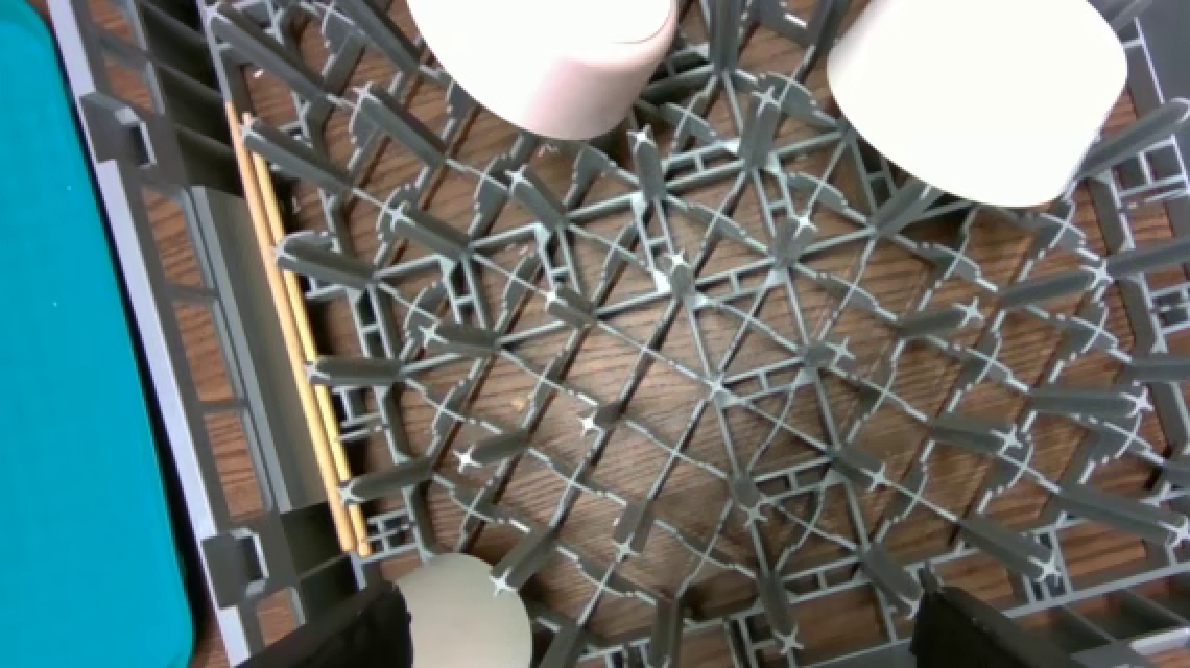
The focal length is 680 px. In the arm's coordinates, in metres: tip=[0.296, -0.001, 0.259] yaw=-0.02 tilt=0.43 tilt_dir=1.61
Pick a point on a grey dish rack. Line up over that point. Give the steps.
Grey dish rack: at (163, 55)
Where the gripper would land: (678, 441)
Error right in the image ≈ -0.254 m
Error up in the image ≈ 0.190 m
Image right, in the arm's axes = (cos(yaw), sin(yaw)) = (cos(-0.02), sin(-0.02)) = (1.000, -0.020)
Image up, in the arm's axes = (-sin(yaw), cos(yaw)) = (0.020, 1.000)
Move = error right × image right + error up × image up = -0.254 × (1.000, -0.020) + 0.190 × (0.020, 1.000) = (-0.250, 0.195) m
Goal = tip + move = (0.296, -0.001) + (-0.250, 0.195) = (0.046, 0.194) m
Length of the move = √((-0.250)² + 0.195²) = 0.317 m
Already lined up (within 0.02 m)? 0.317 ≥ 0.02, so no
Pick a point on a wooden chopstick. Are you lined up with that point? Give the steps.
Wooden chopstick: at (289, 330)
Where the gripper would land: (678, 441)
Error right in the image ≈ -0.200 m
Error up in the image ≈ 0.055 m
Image right, in the arm's axes = (cos(yaw), sin(yaw)) = (cos(-0.02), sin(-0.02)) = (1.000, -0.020)
Image up, in the arm's axes = (-sin(yaw), cos(yaw)) = (0.020, 1.000)
Move = error right × image right + error up × image up = -0.200 × (1.000, -0.020) + 0.055 × (0.020, 1.000) = (-0.199, 0.059) m
Goal = tip + move = (0.296, -0.001) + (-0.199, 0.059) = (0.097, 0.058) m
Length of the move = √((-0.199)² + 0.059²) = 0.208 m
Lined up (within 0.02 m)? 0.208 ≥ 0.02, so no
